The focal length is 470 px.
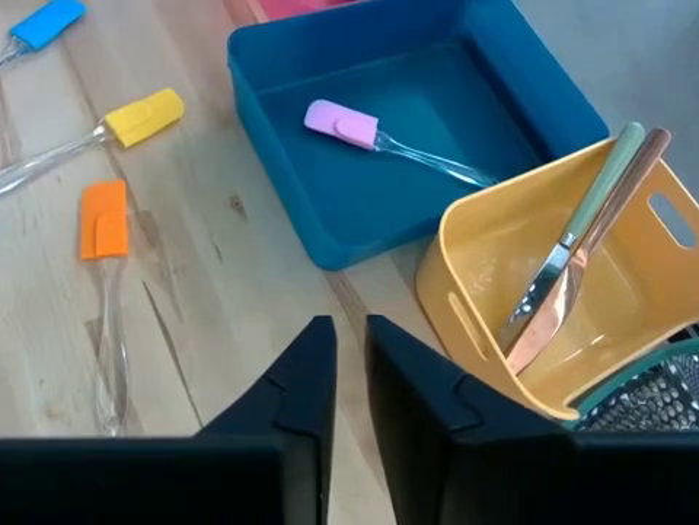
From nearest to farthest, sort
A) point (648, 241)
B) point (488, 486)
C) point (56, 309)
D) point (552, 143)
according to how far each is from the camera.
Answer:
point (488, 486)
point (56, 309)
point (648, 241)
point (552, 143)

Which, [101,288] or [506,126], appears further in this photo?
[506,126]

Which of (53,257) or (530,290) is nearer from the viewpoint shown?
(53,257)

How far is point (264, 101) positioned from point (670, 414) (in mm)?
384

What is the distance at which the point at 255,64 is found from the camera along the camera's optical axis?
14.34 inches

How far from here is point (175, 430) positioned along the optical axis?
0.288 m

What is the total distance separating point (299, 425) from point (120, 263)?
0.299 meters

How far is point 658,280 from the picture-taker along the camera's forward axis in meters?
0.388

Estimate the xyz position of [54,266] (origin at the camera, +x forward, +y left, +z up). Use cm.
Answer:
(30.5, 20.0, -0.3)

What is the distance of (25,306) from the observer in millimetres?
291

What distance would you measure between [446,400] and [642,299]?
397 mm

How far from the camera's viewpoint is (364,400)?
1.068 feet

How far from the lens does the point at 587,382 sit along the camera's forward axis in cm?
31.7

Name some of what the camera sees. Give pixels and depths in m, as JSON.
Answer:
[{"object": "utensil", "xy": [600, 193], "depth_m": 0.350}, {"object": "orange tray", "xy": [606, 293], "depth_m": 0.401}]

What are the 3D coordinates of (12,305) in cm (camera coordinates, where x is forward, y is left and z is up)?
(28.9, 21.9, -2.8)

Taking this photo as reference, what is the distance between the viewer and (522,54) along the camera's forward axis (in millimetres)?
421

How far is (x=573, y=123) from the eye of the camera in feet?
1.322

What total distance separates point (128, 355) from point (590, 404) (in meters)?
0.314
